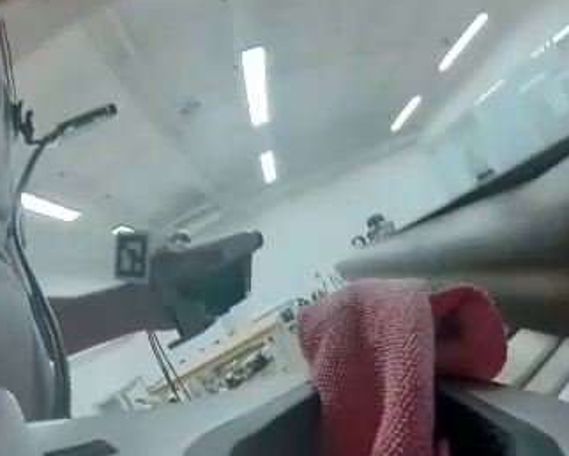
Where along the depth axis is point (363, 410), counting from the camera?
0.09 metres
What depth does the camera see point (548, 106) at?
2.77 metres
Give me the range from the camera to point (509, 39).
3.16 metres
Compared with point (532, 103), is point (504, 112) farther from the camera?
Yes
